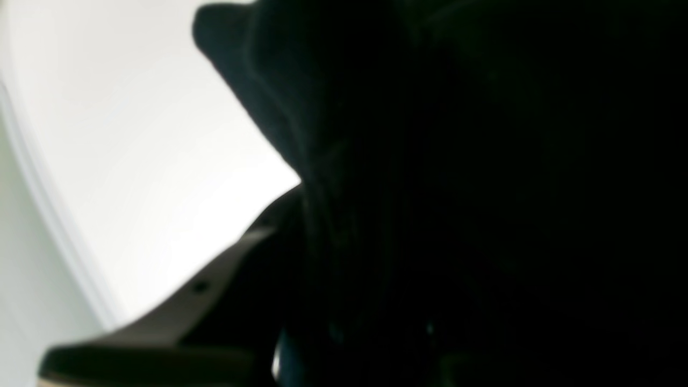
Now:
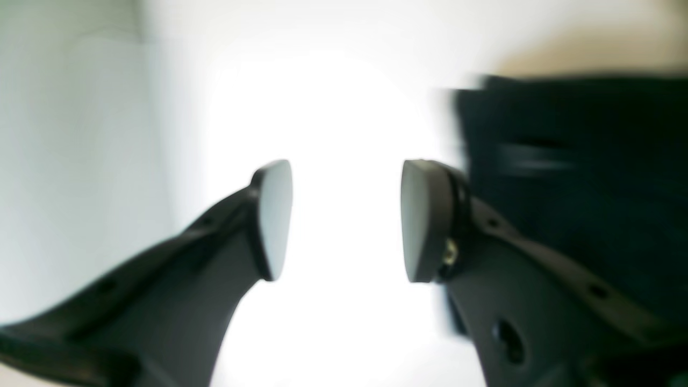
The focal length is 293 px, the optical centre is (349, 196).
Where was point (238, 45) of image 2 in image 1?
out of view
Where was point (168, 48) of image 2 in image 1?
out of view
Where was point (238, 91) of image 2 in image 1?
out of view
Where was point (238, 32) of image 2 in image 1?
out of view
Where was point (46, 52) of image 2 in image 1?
out of view
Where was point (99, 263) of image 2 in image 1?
out of view
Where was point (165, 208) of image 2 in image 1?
[12, 301]
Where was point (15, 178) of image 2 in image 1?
out of view
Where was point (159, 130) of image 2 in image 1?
out of view
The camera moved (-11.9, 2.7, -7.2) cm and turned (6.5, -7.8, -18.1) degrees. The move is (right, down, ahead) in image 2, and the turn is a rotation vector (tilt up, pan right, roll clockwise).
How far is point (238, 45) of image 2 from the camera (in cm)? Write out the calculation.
In image 1: out of view, so can't triangulate
Depth ≈ 35.6 cm
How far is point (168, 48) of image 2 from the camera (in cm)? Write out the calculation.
In image 1: out of view, so can't triangulate
Depth ≈ 46.4 cm
